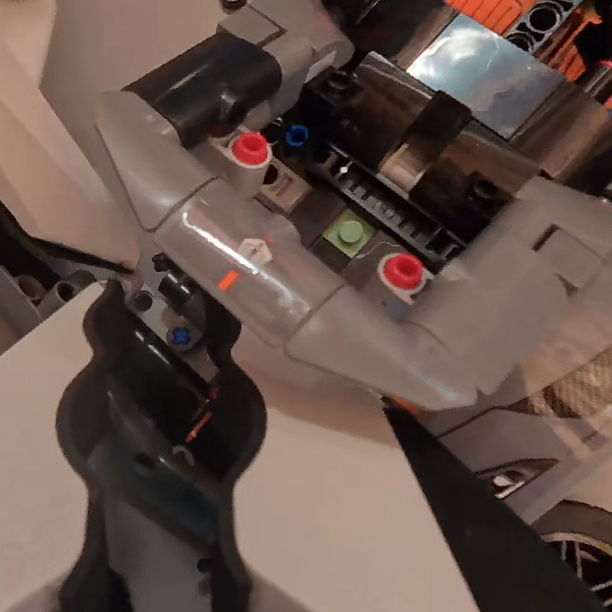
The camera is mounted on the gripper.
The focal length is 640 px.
Is the surface at (179, 517) set back farther from the camera than the surface at (104, 158)?
[a] No
[b] Yes
Answer: [a]
Is the surface at (65, 601) set back farther from the camera than the surface at (333, 3)?
[a] Yes
[b] No
Answer: [b]
Is the surface at (198, 395) set back farther from the camera than the surface at (263, 364)?
[a] No
[b] Yes
Answer: [b]
From this vantage point, how far off is the surface at (495, 262)?
[a] 38 centimeters
[b] 20 centimeters
[c] 10 centimeters
Answer: [c]
